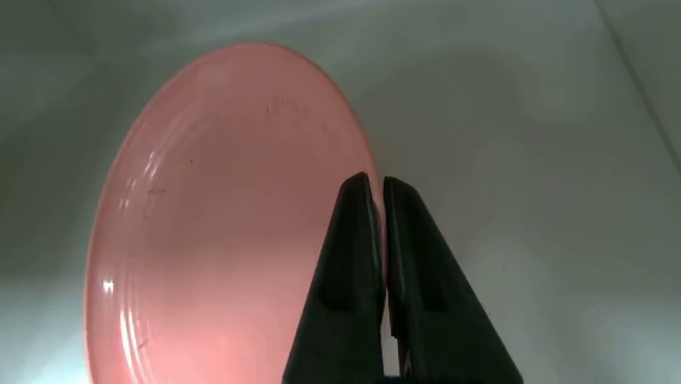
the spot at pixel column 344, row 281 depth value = 0.085 m
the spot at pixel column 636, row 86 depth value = 0.255 m
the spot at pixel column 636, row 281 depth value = 0.185 m
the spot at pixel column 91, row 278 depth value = 0.186 m
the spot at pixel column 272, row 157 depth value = 0.158 m
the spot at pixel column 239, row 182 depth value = 0.169 m
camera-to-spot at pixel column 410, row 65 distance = 0.301 m
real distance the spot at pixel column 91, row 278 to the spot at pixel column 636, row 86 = 0.333 m
